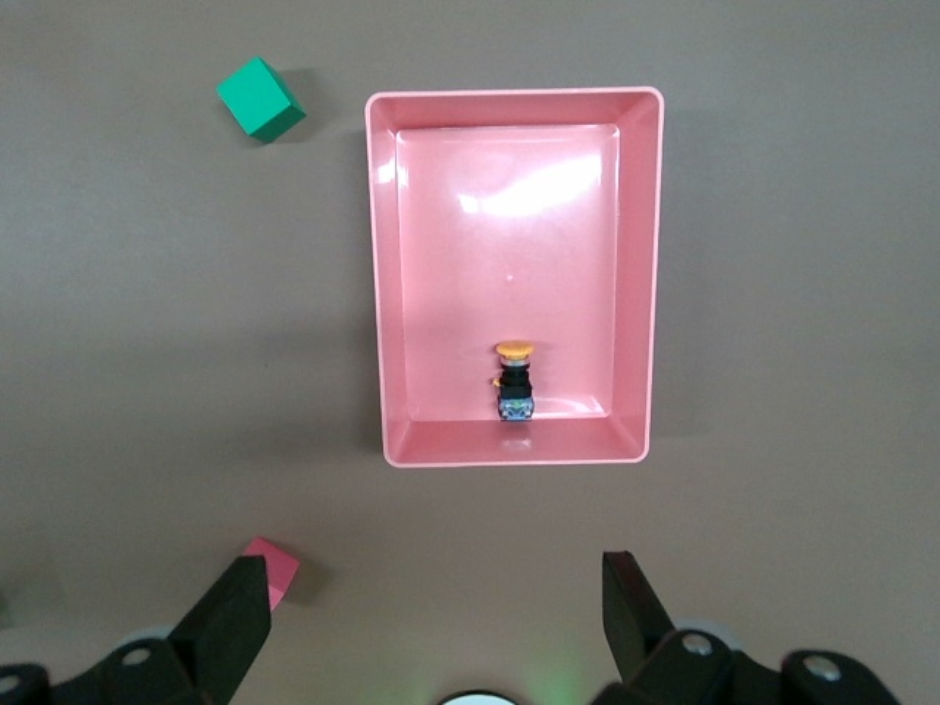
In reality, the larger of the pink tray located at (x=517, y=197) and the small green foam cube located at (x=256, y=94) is the pink tray.
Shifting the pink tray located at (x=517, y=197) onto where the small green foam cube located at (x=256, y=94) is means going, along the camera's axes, 24 cm left, 7 cm up and 6 cm back.
